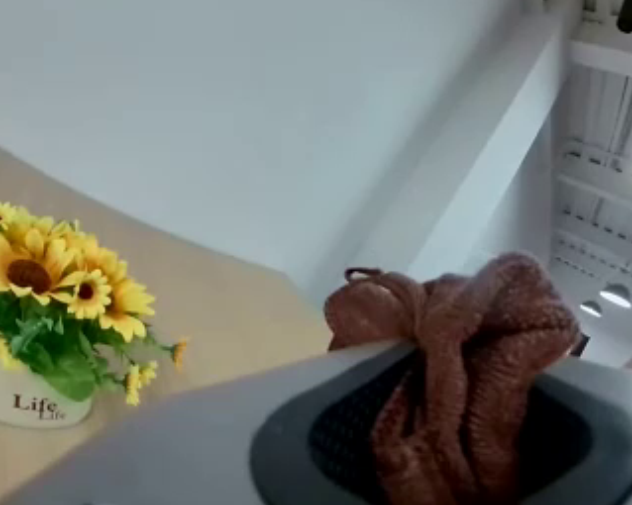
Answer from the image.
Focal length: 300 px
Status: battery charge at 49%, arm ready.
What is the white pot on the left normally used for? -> Holding flowers or plants.
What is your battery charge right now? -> My battery charge is at 49%.
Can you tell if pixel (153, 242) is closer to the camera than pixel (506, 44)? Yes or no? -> Yes
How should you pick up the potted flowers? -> Grip the pot gently, not the petals.
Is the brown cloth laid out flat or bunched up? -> The brown cloth is bunched up.
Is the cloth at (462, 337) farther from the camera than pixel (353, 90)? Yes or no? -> No
